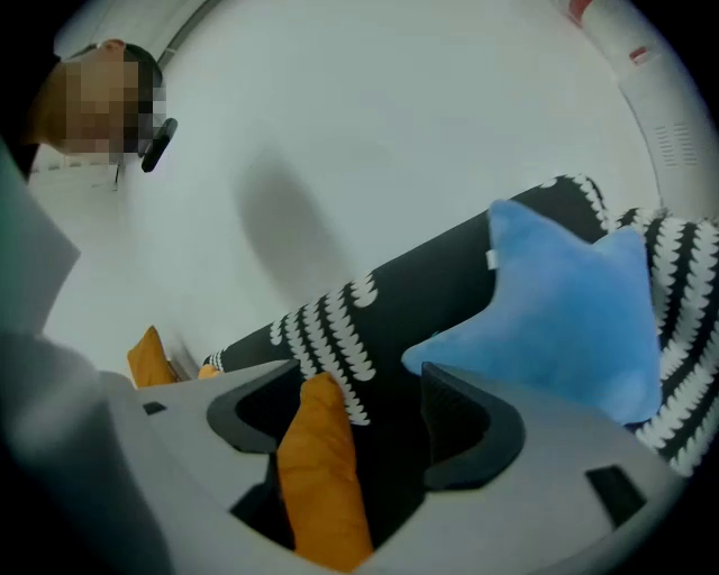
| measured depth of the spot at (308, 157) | 10.5 inches. |
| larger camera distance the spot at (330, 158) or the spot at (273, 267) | The spot at (273, 267). |
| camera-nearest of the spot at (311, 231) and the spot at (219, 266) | The spot at (311, 231). |
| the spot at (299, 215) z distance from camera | 12.1 inches. |
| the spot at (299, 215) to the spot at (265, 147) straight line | 6.8 inches. |
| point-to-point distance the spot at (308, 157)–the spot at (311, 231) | 5.6 inches. |
